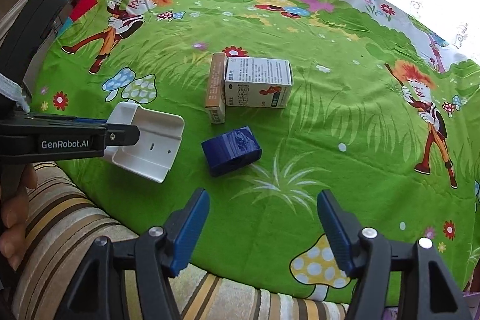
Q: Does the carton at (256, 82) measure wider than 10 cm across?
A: no
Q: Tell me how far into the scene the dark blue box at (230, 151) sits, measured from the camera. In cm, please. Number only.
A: 17.5
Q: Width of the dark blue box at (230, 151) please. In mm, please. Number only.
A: 47
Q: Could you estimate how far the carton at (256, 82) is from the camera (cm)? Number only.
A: 19.5
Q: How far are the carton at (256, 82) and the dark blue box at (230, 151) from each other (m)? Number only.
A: 0.072
